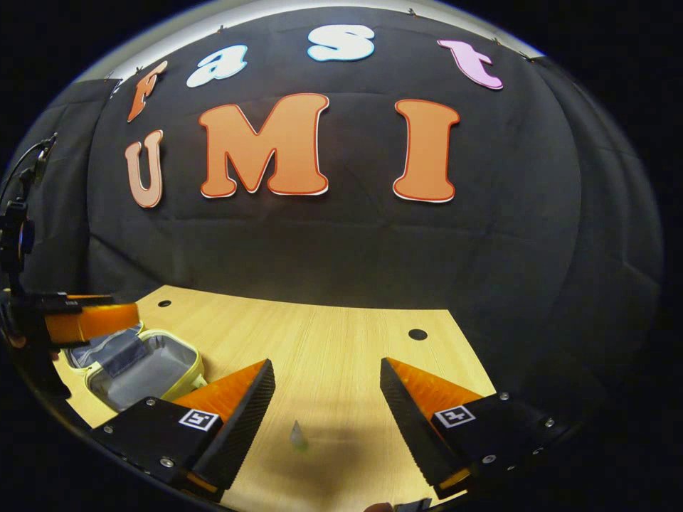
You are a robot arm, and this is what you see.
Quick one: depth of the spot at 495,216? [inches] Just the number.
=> 20.9
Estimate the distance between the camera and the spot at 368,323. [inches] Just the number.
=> 23.8
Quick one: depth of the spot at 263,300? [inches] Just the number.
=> 27.4
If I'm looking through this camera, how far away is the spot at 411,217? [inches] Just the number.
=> 21.5
